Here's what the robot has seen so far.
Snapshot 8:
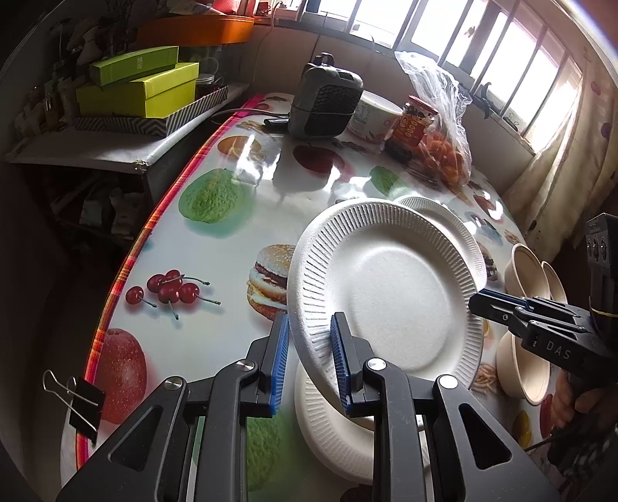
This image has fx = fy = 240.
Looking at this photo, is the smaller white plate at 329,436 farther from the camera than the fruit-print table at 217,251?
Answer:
No
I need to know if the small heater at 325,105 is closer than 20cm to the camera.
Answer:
No
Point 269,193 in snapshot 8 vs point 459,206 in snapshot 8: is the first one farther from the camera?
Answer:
No
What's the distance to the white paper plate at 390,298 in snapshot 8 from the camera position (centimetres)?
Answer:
15.7cm
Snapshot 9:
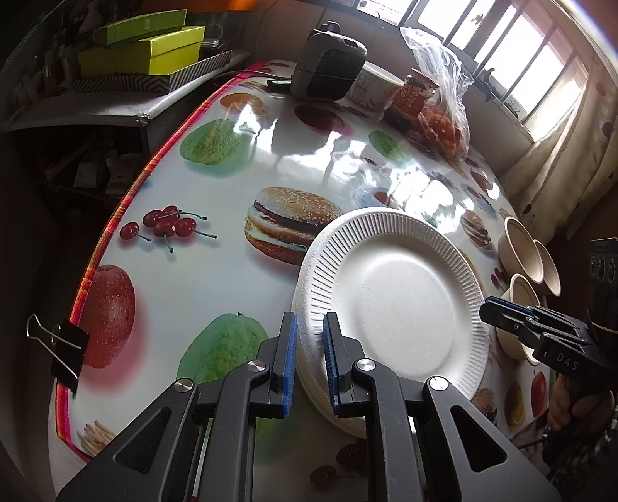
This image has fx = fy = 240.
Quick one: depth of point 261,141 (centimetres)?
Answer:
25.0cm
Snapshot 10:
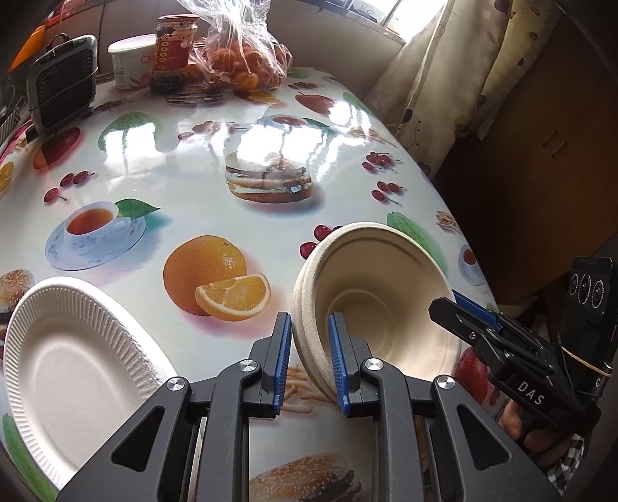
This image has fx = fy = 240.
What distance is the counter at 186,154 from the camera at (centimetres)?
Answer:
20.8cm
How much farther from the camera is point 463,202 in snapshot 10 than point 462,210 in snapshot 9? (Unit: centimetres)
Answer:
48.9cm
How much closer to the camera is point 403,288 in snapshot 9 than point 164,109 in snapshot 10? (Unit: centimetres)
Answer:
6.9cm
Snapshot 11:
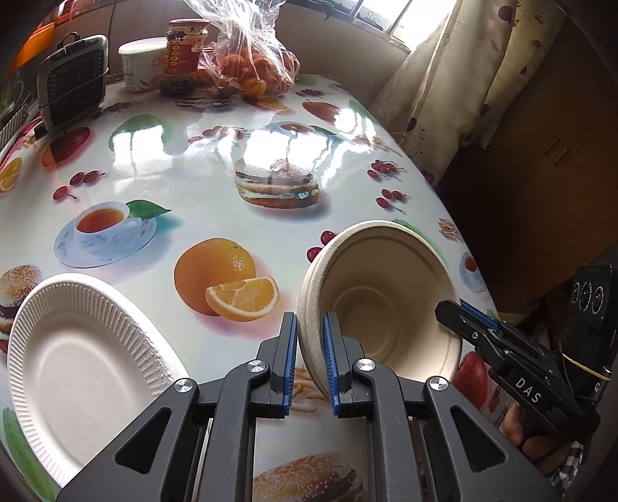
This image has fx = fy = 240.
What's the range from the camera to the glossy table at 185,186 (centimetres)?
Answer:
19.8cm
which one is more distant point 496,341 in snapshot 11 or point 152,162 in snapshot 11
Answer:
Point 152,162 in snapshot 11
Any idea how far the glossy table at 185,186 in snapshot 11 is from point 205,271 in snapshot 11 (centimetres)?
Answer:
9.4cm
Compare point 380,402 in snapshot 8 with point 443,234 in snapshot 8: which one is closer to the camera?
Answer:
Point 380,402 in snapshot 8
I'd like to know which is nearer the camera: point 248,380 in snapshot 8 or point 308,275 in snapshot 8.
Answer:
Point 248,380 in snapshot 8
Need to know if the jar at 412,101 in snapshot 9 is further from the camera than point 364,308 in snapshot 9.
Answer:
Yes
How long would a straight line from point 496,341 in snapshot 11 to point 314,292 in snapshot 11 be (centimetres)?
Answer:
12.3cm
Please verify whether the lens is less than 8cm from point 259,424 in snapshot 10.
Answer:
No
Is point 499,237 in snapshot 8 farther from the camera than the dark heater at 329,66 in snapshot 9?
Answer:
Yes
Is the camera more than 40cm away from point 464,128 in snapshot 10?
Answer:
Yes
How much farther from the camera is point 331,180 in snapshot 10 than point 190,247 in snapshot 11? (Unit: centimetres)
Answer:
9.3cm
